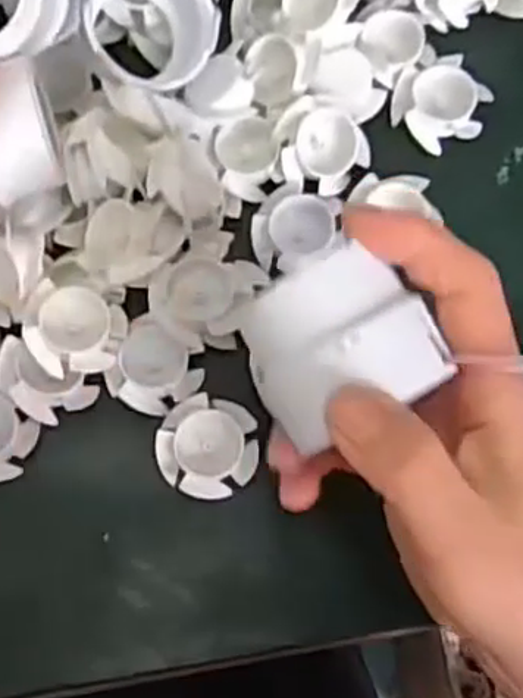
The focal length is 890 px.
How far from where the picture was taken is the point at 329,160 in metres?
0.40

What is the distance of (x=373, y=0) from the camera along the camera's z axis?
416 mm

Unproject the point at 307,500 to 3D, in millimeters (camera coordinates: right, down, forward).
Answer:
(15, 50, 293)

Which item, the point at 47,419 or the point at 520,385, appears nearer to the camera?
the point at 520,385

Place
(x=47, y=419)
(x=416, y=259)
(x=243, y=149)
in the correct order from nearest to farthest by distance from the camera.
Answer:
(x=416, y=259), (x=47, y=419), (x=243, y=149)

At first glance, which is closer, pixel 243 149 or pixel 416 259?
pixel 416 259

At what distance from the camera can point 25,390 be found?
349 millimetres

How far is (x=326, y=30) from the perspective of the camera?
393 mm

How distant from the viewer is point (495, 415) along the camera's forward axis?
0.864 feet

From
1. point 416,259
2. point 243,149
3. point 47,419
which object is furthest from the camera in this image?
point 243,149

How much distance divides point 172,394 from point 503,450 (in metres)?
0.15

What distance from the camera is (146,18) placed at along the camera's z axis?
402mm

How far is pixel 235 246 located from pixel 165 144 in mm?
54

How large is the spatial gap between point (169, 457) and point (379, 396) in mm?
134

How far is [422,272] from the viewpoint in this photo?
26.6cm

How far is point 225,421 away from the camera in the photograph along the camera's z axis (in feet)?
1.17

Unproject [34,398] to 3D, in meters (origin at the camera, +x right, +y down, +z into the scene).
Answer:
(-0.091, 0.020, 0.349)

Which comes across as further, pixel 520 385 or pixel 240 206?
pixel 240 206

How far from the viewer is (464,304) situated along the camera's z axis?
0.26 metres

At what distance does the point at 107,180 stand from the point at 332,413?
171 mm

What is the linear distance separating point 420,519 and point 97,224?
19.4cm

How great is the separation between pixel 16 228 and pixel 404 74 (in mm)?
182

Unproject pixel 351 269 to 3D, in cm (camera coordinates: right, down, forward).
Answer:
(2.6, -2.2, 26.3)
